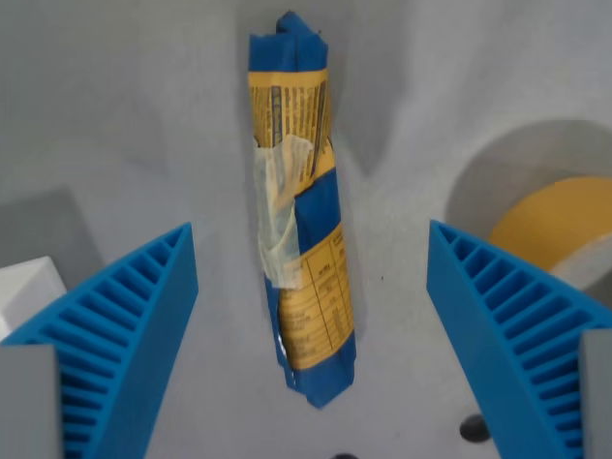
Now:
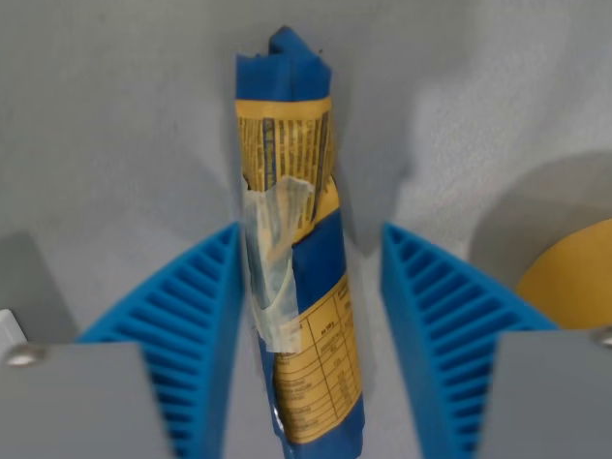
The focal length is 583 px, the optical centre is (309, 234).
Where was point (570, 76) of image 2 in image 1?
[532, 55]
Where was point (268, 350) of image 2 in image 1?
[274, 285]
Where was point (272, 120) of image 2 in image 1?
[279, 88]
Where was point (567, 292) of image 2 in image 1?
[528, 239]
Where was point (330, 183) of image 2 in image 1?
[327, 145]
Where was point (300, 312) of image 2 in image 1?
[301, 253]
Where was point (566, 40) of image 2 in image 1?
[528, 23]
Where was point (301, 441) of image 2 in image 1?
[301, 367]
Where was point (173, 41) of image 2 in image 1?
[194, 22]
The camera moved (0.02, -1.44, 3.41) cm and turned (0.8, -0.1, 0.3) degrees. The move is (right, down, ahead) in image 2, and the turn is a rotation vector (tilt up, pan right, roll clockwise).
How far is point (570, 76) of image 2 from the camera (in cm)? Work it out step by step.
In image 1: (532, 55)
Lens distortion: small
Without the rotation = (532, 55) rotated by (-0.8, 0.1, -0.3) degrees = (531, 63)
Shift in x = 531 - 570 = -39 px
Pixels from centre = 531 - 309 = 222 px
Depth = (focal length * move right - pixels from centre * move ahead) / shift = (583 * 0.02 - 222 * 3.41) / (-39) = (11.66 - 757.02) / (-39) = -745.36 / (-39) = 19.1 cm
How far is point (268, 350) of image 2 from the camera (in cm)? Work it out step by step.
In image 1: (274, 285)
Lens distortion: small
Without the rotation = (274, 285) rotated by (-0.8, 0.1, -0.3) degrees = (275, 293)
Shift in y = 293 - 350 = -57 px
Pixels from centre = 293 - 234 = 59 px
Depth = (focal length * move down - pixels from centre * move ahead) / shift = (583 * (-1.44) - 59 * 3.41) / (-57) = (-839.52 - 201.19) / (-57) = -1040.71 / (-57) = 18.3 cm
